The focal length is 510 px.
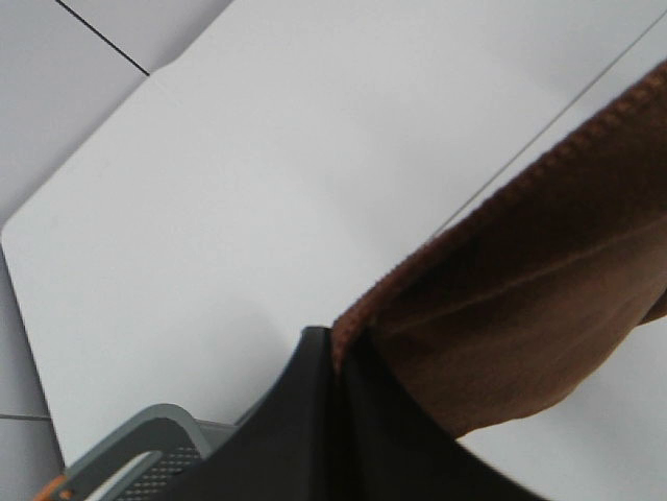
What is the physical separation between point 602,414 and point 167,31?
76.2 centimetres

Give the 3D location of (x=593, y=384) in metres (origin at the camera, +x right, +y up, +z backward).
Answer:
(0.219, -0.131, -0.434)

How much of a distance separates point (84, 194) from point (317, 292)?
0.47 metres

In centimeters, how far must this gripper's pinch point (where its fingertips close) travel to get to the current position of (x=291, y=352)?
45.3

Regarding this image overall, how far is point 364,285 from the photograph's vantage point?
1.820ft

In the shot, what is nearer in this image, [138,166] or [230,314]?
[230,314]

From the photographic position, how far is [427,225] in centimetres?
54.7

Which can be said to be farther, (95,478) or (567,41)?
(567,41)

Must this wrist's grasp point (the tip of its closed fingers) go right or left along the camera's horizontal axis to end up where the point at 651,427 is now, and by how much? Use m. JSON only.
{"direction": "right", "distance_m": 0.251}

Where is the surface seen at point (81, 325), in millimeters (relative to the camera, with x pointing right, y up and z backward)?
(-347, -135, -722)

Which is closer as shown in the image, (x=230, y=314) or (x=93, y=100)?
(x=230, y=314)

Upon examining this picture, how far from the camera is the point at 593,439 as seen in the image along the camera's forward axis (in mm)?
421

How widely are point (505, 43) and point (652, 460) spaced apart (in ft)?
1.40

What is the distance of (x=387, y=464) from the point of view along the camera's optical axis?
6.6cm

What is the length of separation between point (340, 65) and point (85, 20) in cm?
37.0

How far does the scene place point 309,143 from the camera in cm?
65.8

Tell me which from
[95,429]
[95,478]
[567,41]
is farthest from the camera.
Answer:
[95,429]

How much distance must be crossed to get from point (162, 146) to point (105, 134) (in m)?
0.14

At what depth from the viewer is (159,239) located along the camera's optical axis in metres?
0.72

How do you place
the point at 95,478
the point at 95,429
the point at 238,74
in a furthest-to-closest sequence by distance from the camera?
the point at 238,74
the point at 95,429
the point at 95,478

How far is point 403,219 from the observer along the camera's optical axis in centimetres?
56.2

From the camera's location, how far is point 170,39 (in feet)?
2.68

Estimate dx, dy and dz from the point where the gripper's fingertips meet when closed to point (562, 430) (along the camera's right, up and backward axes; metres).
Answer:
(0.193, -0.137, -0.312)

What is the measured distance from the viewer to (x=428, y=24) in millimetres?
636

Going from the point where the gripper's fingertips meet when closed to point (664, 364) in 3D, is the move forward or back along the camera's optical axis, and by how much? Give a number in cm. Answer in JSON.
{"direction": "forward", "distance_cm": 29.6}

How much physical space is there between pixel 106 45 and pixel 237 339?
1.602 feet

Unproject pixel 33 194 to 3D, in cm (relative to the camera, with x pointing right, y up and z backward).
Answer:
(-50.7, 5.7, -88.5)
